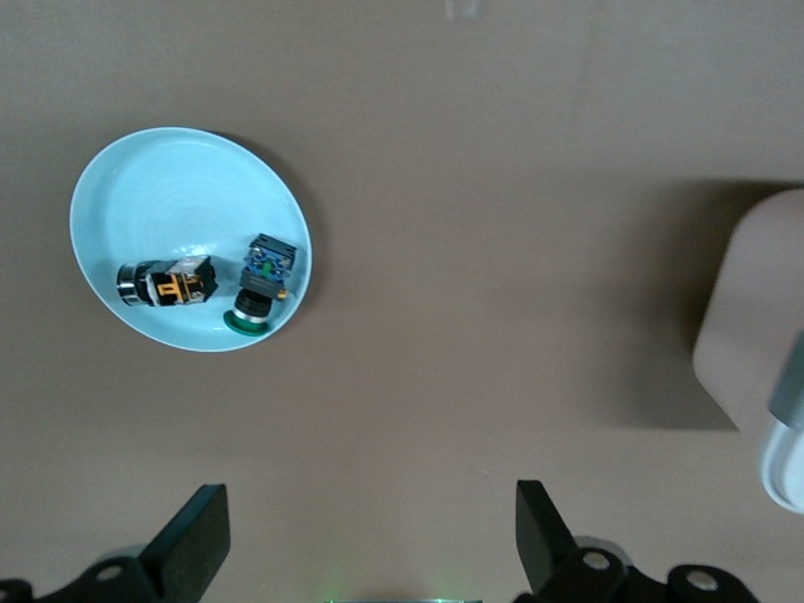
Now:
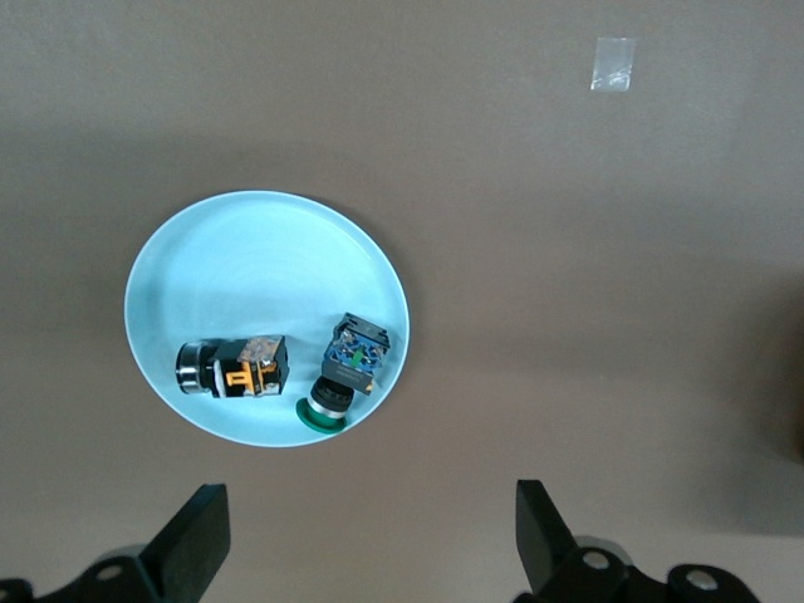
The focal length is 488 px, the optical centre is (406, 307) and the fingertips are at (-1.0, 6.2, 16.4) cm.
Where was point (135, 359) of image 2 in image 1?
[89, 281]
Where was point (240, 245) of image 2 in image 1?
[163, 177]
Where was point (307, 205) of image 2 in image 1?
[211, 139]
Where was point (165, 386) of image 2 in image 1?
[113, 301]
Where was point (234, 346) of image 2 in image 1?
[165, 264]
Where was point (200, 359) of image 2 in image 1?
[135, 275]
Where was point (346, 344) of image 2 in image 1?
[255, 257]
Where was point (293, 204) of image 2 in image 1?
[201, 138]
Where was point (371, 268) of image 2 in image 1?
[276, 193]
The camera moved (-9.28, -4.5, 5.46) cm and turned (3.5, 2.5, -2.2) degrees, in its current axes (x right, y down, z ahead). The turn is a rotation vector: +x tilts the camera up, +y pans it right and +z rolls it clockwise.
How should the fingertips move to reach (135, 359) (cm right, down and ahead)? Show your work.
In image 1: (89, 281)
Lens distortion: small
Corrected for the turn = (89, 281) rotated by (-3.5, -2.5, 2.2) degrees = (59, 298)
Parallax in x = 59 − 135 = -76 px
Pixels from centre = 59 − 406 = -347 px
Depth = (focal length × move right − pixels from centre × move ahead) / parallax = (488 × (-9.28) − (-347) × 5.46) / (-76) = (-4528.64 − (-1894.62)) / (-76) = -2634.02 / (-76) = 34.7 cm
Right of the camera ≈ -19.5 cm
Down from the camera ≈ 3.8 cm
From the fingertips = (right, down, depth) − fingertips = (-19.5, 3.8, 34.7) − (-1.0, 6.2, 16.4) = (-18.5, -2.4, 18.3) cm
Would the fingertips close on that exact spot? no
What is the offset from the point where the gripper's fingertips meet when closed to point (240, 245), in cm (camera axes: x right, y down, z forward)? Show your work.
In image 1: (163, 177)
Lens distortion: small
Corrected for the turn = (163, 177) rotated by (-3.5, -2.5, 2.2) degrees = (144, 196)
Parallax in x = 144 − 240 = -96 px
Pixels from centre = 144 − 406 = -262 px
Depth = (focal length × move right − pixels from centre × move ahead) / parallax = (488 × (-9.28) − (-262) × 5.46) / (-96) = (-4528.64 − (-1430.52)) / (-96) = -3098.12 / (-96) = 32.3 cm
Right of the camera = (x − centre x) × depth / focal length = (240 − 406) × 32.3 / 488 = -11.0 cm
Down from the camera = (y − centre y) × depth / focal length = (245 − 307) × 32.3 / 488 = -4.1 cm
From the fingertips = (right, down, depth) − fingertips = (-11.0, -4.1, 32.3) − (-1.0, 6.2, 16.4) = (-10.0, -10.3, 15.9) cm
Would the fingertips close on that exact spot? no
